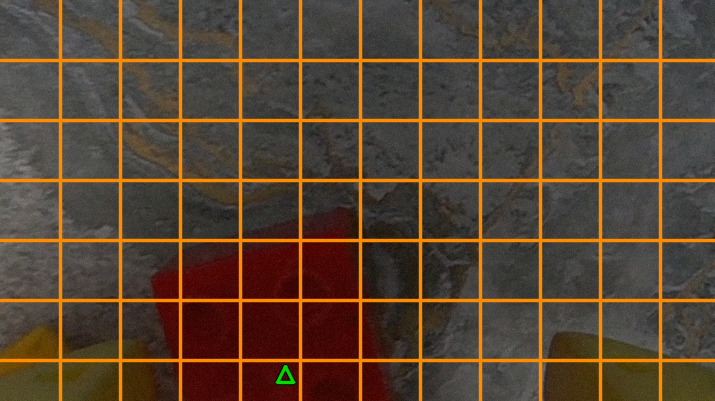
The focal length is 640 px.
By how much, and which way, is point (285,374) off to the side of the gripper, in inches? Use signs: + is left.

0.4

